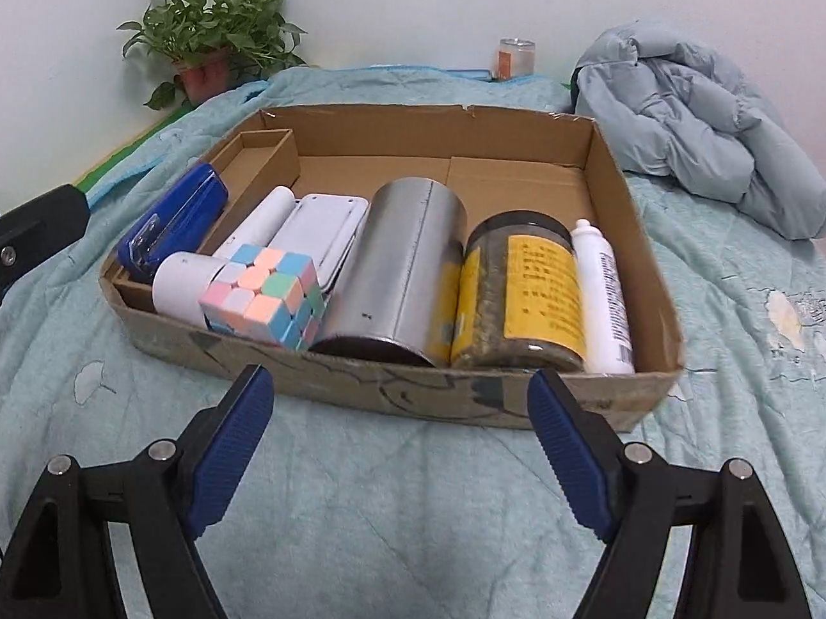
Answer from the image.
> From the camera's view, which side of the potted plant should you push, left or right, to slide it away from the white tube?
Right
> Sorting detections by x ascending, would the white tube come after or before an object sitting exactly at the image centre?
After
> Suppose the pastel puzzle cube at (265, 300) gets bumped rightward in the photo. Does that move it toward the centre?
Yes
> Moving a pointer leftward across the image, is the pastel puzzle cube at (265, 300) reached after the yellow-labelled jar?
Yes
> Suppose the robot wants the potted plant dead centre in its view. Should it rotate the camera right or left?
Left
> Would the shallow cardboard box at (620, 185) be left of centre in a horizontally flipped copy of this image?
Yes
